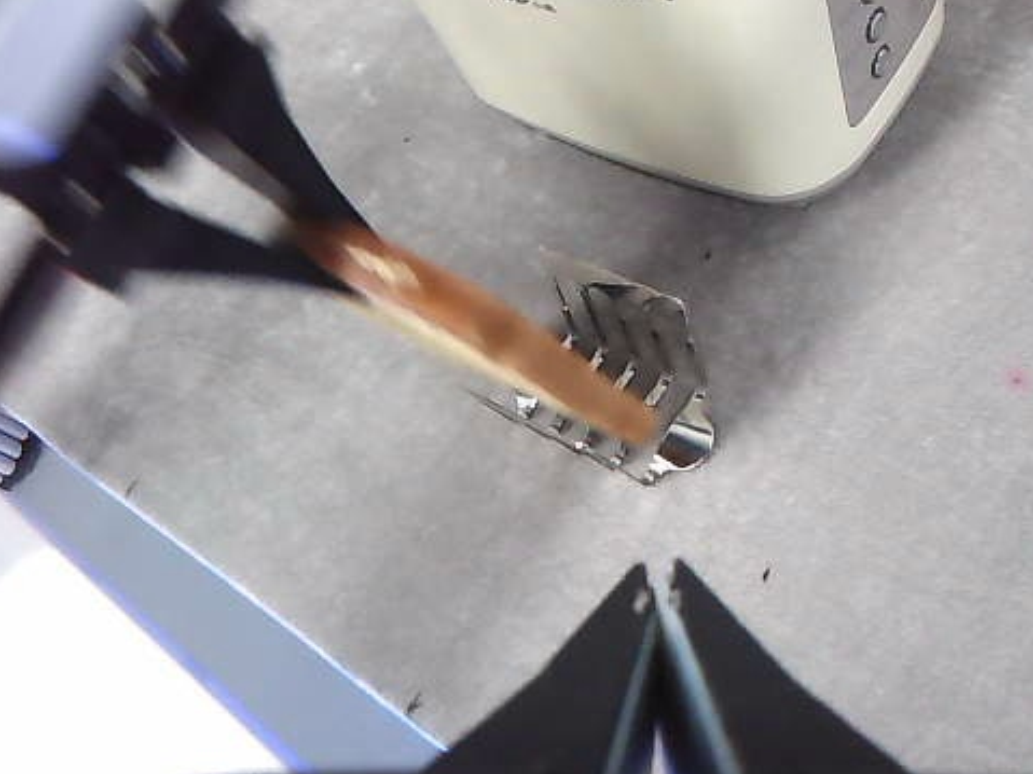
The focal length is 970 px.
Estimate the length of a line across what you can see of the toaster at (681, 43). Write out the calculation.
Physical span ≈ 24.2 cm
Opposite edges: (443, 43), (937, 43)
Span in the image = 937 − 443 = 494 px
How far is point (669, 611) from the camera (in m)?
0.113
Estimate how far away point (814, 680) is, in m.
0.377
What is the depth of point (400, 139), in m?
0.575
